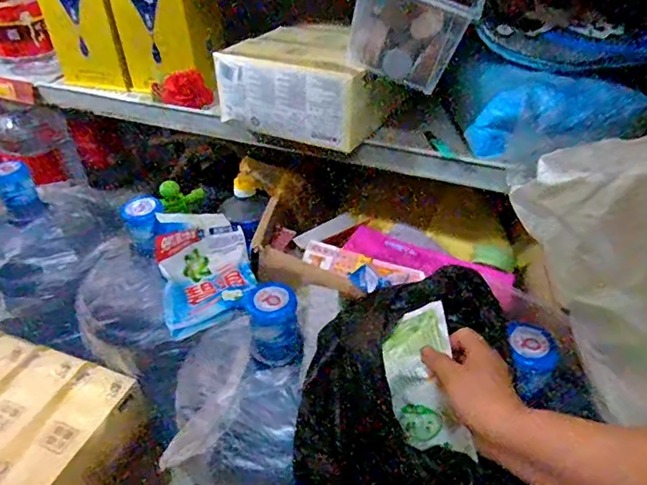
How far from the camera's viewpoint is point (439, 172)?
73.0 cm

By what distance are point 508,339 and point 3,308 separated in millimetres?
728

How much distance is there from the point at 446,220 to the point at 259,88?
416 mm

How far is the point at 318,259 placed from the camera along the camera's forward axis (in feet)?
2.608

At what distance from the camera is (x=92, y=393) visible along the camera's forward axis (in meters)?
0.683

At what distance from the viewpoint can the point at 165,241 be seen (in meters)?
0.680

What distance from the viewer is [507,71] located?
70.6cm

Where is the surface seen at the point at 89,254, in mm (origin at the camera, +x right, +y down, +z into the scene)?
(-378, 19, 804)

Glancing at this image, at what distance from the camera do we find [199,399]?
0.579 m

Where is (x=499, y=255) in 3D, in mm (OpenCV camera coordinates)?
(305, 22, 860)

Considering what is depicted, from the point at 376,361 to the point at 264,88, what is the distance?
0.420m

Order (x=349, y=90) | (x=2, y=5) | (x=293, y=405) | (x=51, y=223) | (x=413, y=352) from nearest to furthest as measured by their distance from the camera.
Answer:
(x=413, y=352) < (x=293, y=405) < (x=349, y=90) < (x=51, y=223) < (x=2, y=5)

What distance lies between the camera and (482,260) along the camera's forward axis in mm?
885

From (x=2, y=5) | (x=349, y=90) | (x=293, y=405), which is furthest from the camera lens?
(x=2, y=5)

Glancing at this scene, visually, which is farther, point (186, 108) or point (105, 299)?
point (186, 108)

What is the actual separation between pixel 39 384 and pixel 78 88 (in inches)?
21.80

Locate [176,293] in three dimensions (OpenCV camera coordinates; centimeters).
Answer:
(-20.2, 7.1, 68.6)

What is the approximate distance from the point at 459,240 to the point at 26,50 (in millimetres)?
937

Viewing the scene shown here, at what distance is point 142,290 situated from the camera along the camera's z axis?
0.688 metres

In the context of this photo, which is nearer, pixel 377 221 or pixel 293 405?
pixel 293 405

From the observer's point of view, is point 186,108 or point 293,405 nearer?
point 293,405

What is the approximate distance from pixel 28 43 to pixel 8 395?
0.694 m

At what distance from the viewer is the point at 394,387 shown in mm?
512
